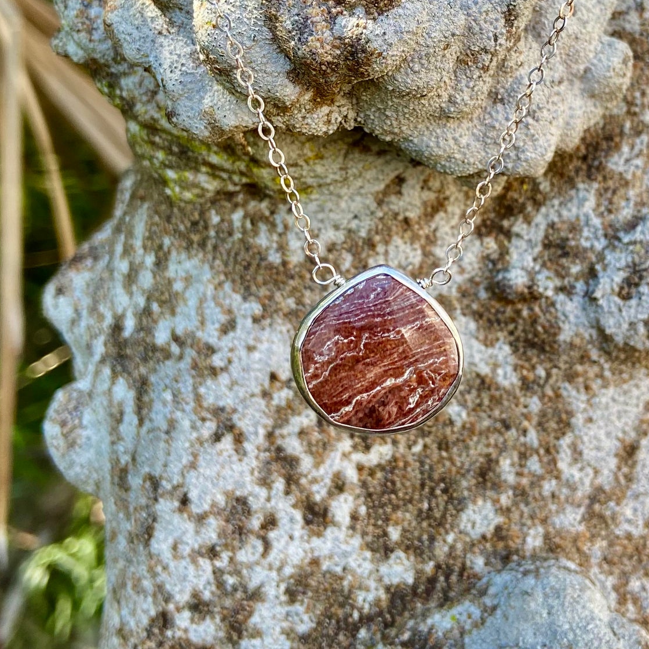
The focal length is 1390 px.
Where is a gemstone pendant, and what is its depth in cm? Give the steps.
Pixel: (378, 354)
Edges: (292, 363), (462, 346)
Span in pixels = √((462 − 292)² + (363 − 346)²) = 171 px
Physical span ≈ 2.3 cm
Depth = focal length × physical span ÷ span in pixels = 1390 × 2.3 ÷ 171 = 18.7 cm
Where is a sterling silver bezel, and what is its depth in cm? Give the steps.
Pixel: (332, 298)
Edges: (292, 364), (455, 331)
Span in pixels = √((455 − 292)² + (364 − 331)²) = 166 px
Physical span ≈ 2.2 cm
Depth = focal length × physical span ÷ span in pixels = 1390 × 2.2 ÷ 166 = 18.4 cm
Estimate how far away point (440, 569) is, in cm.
18.5
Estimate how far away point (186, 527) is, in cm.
18.6
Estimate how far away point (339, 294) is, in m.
0.183
